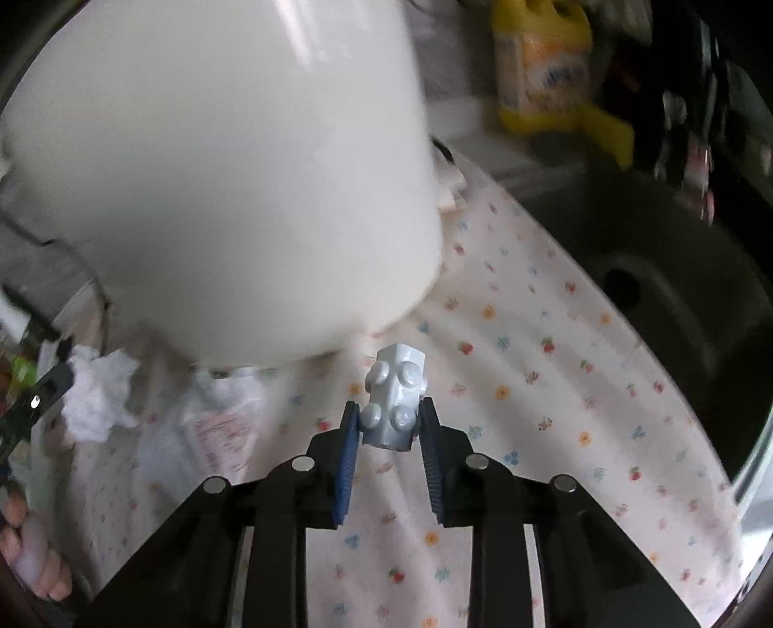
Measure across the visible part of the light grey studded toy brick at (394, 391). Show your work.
Real size ≈ 4.2 cm
Edges: (381, 448), (405, 345)
Size in the image = √((405 − 381)² + (448 − 345)²) = 106 px
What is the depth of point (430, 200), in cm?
14.3
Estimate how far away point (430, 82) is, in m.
0.26
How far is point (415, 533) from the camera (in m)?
0.12
